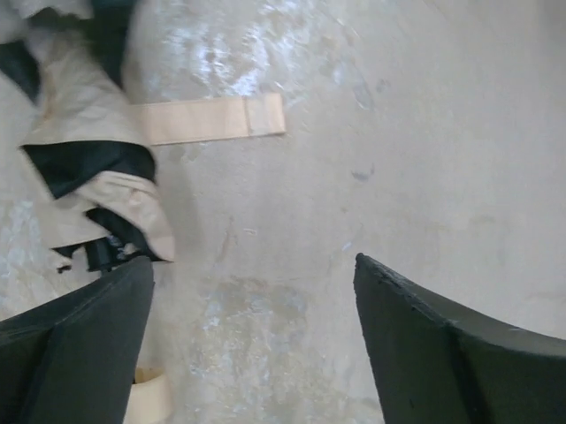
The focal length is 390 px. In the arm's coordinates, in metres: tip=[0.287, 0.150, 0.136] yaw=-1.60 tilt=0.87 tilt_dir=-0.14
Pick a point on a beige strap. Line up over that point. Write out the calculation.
Beige strap: pixel (221, 118)
Going straight down, the gripper lands at: (229, 262)
Offset right in the image ~ -0.006 m
Offset up in the image ~ 0.103 m
Image right, in the arm's axes = (cos(yaw), sin(yaw)) = (cos(-1.60), sin(-1.60)) = (-0.029, -1.000)
Image up, in the arm's axes = (-sin(yaw), cos(yaw)) = (1.000, -0.029)
Move = offset right * image right + offset up * image up = -0.006 * (-0.029, -1.000) + 0.103 * (1.000, -0.029) = (0.103, 0.003) m
Target = tip + move = (0.287, 0.150) + (0.103, 0.003) = (0.390, 0.153) m
Length of the move = sqrt(0.103**2 + 0.003**2) = 0.103 m
Lined up to begin with (within 0.02 m)? 0.103 >= 0.02, so no
